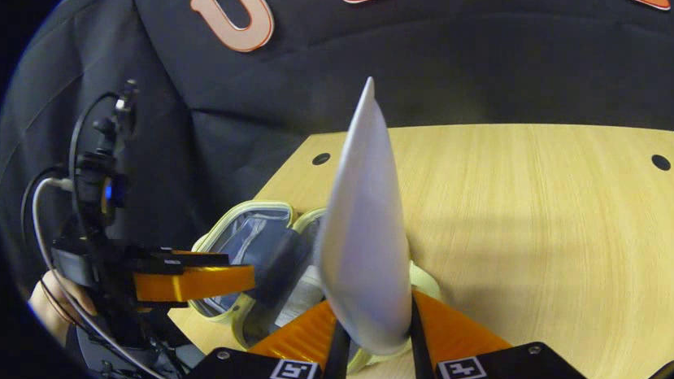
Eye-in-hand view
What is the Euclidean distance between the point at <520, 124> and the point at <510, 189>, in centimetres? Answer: 21.8 centimetres
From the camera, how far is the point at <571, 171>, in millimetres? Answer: Around 337 millimetres.
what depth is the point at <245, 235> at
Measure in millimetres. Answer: The depth is 529 millimetres.
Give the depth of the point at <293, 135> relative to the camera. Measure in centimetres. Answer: Roughly 83.2 centimetres.
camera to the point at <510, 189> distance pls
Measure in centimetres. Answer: Looks like 38.5 centimetres.
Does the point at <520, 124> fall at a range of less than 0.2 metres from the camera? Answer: no
